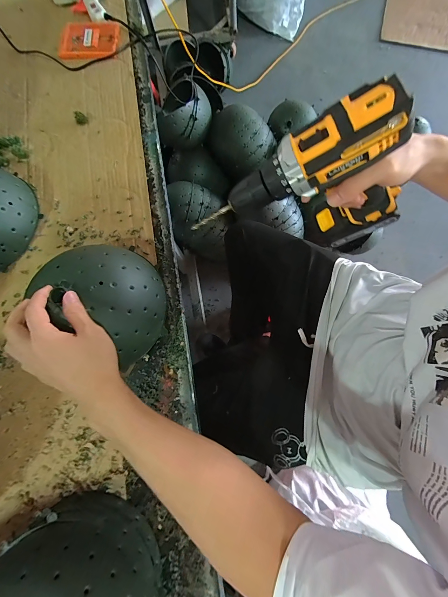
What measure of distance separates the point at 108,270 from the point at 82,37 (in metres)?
0.588

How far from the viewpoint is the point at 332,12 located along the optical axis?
1451mm

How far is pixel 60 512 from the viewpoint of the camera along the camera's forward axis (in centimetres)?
36.1

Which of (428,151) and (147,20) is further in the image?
(147,20)

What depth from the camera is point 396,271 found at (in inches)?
46.17

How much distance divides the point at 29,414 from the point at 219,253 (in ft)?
2.416

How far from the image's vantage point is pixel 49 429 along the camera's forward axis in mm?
425

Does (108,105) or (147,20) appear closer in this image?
(108,105)

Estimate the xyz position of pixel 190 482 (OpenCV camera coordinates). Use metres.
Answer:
(-0.030, 0.171, 0.258)

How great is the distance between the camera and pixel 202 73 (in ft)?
3.648

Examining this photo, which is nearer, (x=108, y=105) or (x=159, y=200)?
(x=159, y=200)

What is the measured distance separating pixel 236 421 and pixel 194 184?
30.04 inches

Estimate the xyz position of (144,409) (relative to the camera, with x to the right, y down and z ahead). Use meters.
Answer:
(-0.086, 0.119, 0.299)

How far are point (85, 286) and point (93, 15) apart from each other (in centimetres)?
66.9

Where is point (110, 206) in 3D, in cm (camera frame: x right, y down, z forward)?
(-20.7, -17.3, 48.0)

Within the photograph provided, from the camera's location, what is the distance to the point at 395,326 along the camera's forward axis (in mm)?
393

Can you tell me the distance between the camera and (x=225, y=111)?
0.868 metres

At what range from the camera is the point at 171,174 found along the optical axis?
0.998 meters

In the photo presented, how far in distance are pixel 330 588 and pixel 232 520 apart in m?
0.083

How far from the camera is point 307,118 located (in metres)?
0.935

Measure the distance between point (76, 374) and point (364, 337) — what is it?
1.334ft

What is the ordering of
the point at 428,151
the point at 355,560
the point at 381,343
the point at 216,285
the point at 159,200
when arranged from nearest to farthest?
the point at 355,560 → the point at 428,151 → the point at 381,343 → the point at 159,200 → the point at 216,285

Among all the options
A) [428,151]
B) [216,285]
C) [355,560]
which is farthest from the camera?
[216,285]
